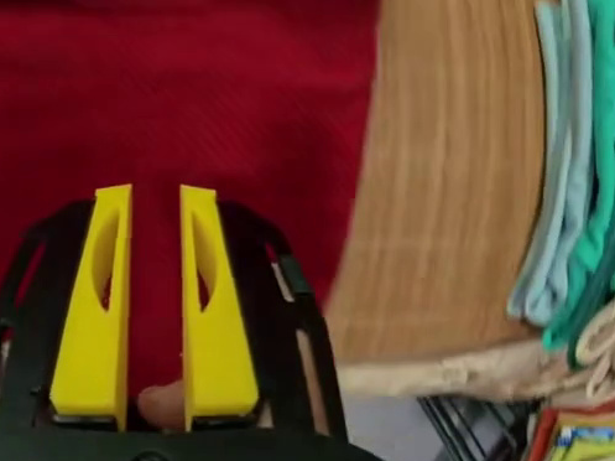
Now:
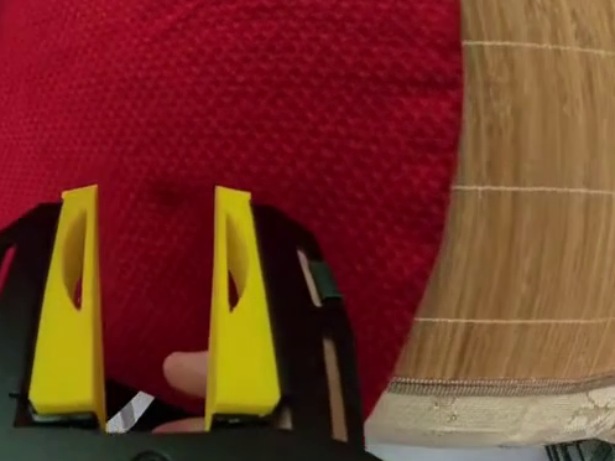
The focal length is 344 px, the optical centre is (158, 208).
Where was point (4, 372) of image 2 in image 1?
on the gripper
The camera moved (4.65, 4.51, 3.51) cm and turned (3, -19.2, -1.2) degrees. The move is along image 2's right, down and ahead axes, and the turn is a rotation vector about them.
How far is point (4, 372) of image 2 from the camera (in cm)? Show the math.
In image 1: it moves with the camera, so can't triangulate
Depth ≈ 6.4 cm
